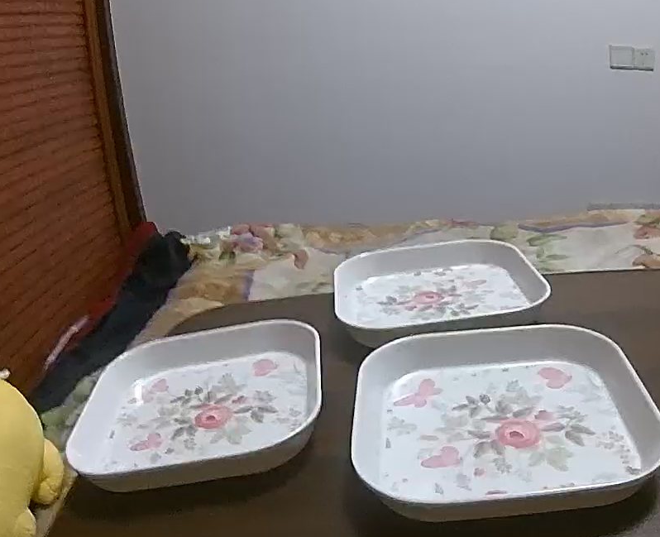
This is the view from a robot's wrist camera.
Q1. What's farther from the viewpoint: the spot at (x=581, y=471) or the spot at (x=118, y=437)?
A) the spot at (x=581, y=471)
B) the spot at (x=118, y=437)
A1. B) the spot at (x=118, y=437)

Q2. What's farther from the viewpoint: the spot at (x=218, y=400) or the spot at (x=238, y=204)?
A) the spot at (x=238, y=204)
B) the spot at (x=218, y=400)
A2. A) the spot at (x=238, y=204)

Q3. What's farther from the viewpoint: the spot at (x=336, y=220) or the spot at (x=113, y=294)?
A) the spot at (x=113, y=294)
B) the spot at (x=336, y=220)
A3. B) the spot at (x=336, y=220)

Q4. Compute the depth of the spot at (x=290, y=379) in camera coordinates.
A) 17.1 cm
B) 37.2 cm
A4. B) 37.2 cm

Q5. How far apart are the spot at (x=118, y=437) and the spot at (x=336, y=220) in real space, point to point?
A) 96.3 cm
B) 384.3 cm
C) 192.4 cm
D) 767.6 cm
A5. C) 192.4 cm

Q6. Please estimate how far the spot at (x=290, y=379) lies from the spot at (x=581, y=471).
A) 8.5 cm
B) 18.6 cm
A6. B) 18.6 cm

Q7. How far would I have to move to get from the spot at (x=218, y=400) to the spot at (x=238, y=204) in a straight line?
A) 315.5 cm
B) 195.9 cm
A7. B) 195.9 cm

